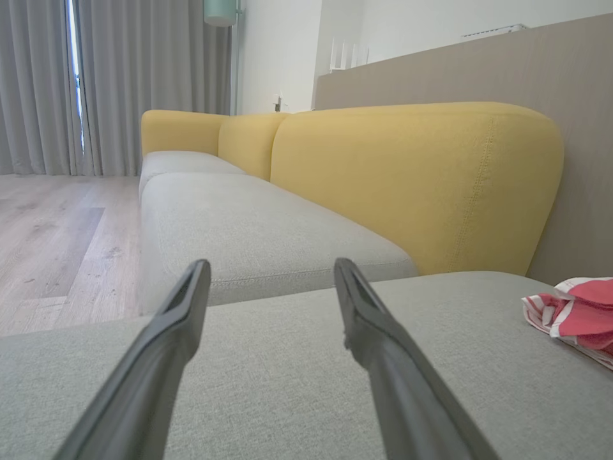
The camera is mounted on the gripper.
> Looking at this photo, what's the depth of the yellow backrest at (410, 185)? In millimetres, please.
804 millimetres or so.
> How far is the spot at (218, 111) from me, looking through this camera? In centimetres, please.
Looks like 332.4 centimetres.
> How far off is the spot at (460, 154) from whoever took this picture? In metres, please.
Depth: 0.701 metres.
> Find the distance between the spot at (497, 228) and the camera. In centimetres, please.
About 72.3 centimetres from the camera.
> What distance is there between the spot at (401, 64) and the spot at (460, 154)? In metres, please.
It's about 0.728 metres.
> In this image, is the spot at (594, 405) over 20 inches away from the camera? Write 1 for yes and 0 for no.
0
